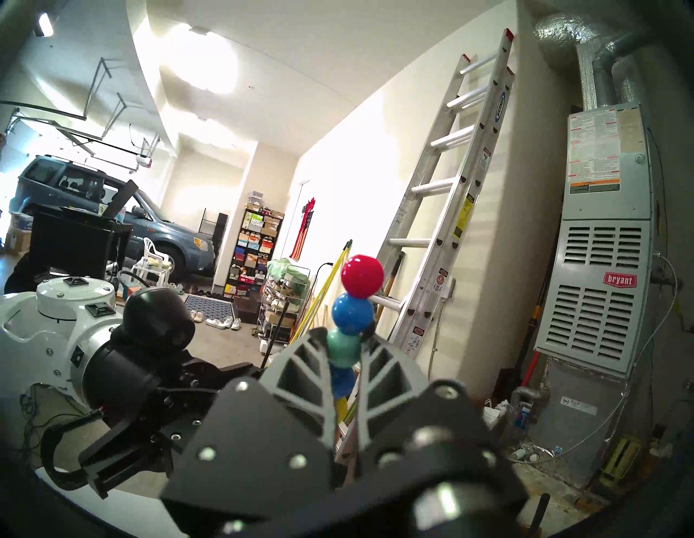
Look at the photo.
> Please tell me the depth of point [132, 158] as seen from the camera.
The estimated depth of point [132, 158] from the camera is 543.7 centimeters.
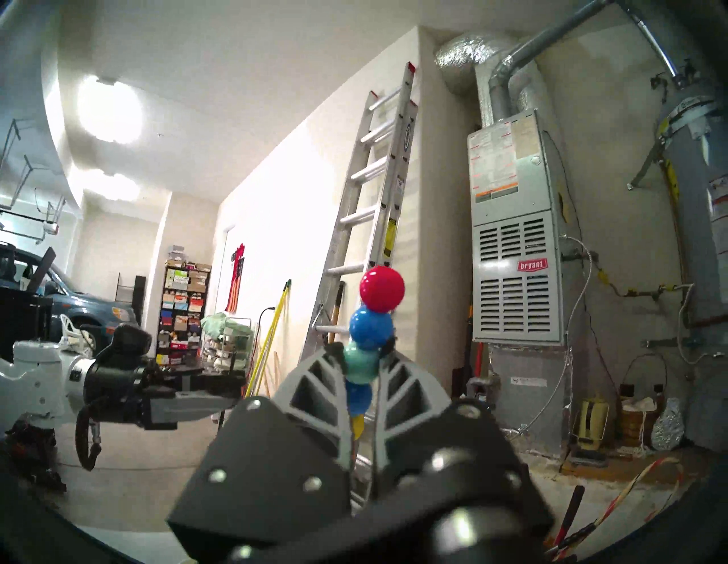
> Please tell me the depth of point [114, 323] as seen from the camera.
The estimated depth of point [114, 323] from the camera is 430.5 centimeters.
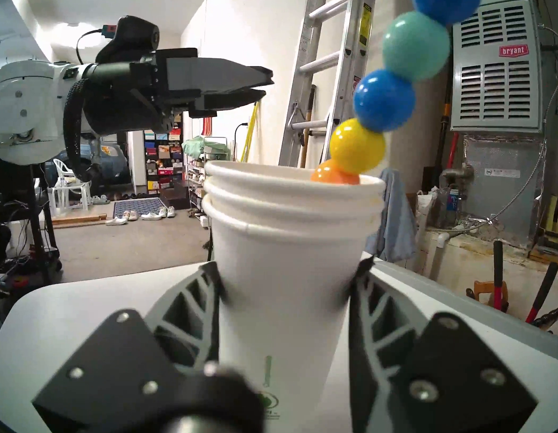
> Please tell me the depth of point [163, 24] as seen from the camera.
The estimated depth of point [163, 24] from the camera is 405.5 centimeters.
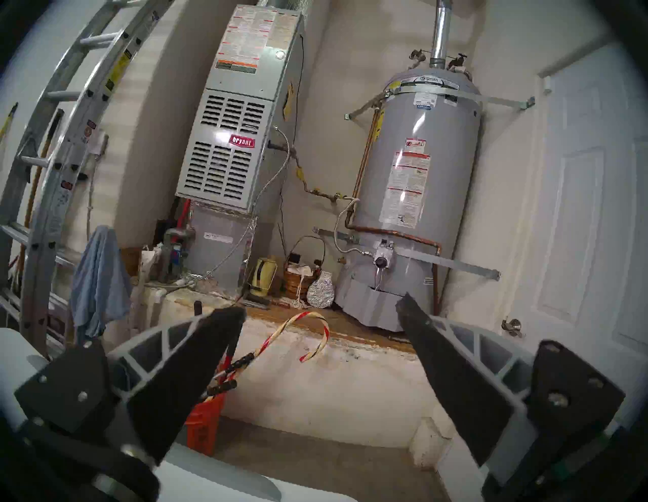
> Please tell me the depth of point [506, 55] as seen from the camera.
The estimated depth of point [506, 55] from the camera is 116.1 centimeters.
